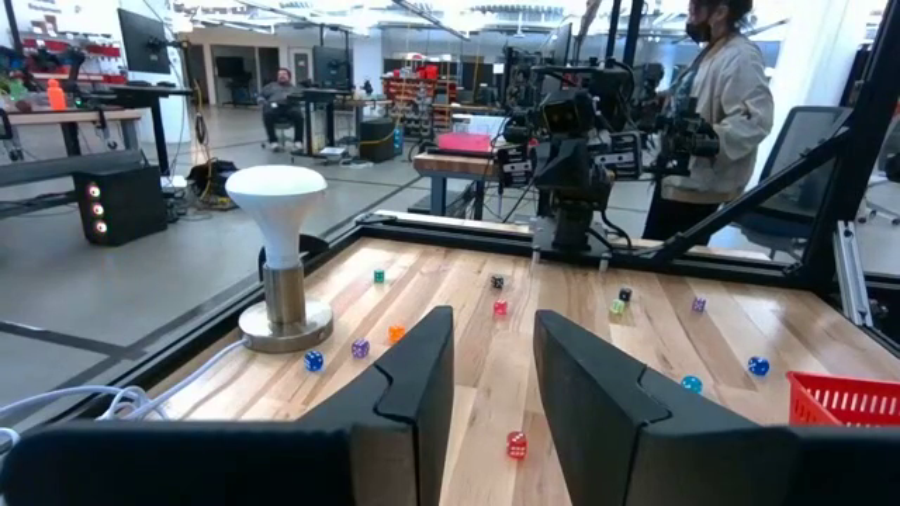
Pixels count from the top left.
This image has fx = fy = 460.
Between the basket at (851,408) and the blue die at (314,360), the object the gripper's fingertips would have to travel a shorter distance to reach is the blue die.
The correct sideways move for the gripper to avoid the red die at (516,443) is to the left.
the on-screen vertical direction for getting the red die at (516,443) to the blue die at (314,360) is up
